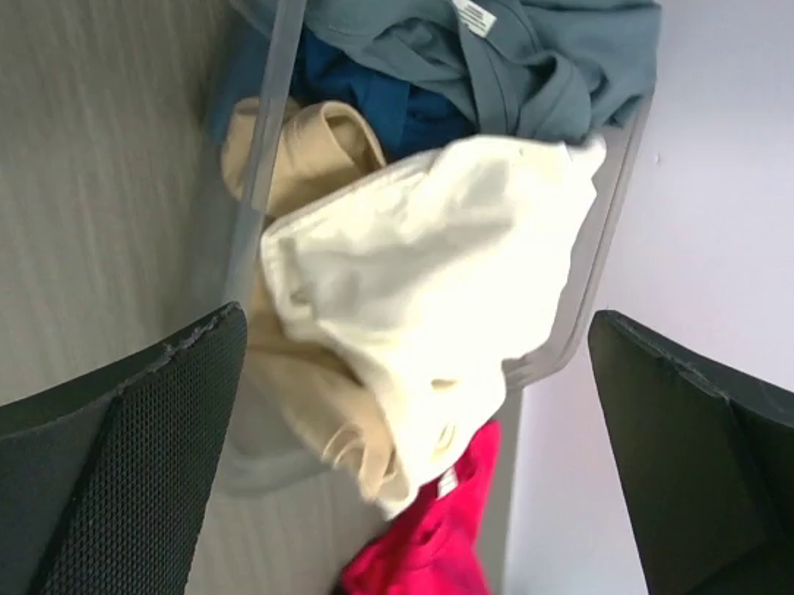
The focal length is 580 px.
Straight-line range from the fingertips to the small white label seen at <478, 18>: 21.6 centimeters.
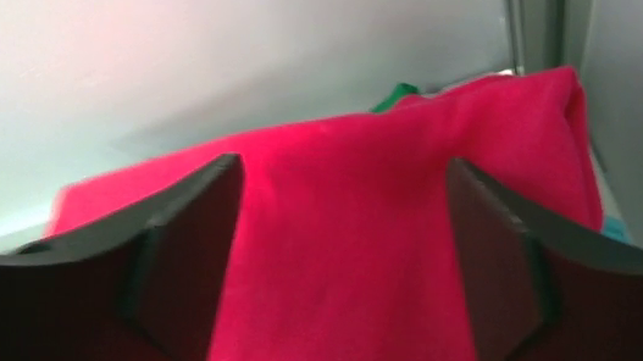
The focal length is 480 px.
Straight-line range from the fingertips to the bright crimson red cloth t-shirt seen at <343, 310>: 4.7 centimeters.
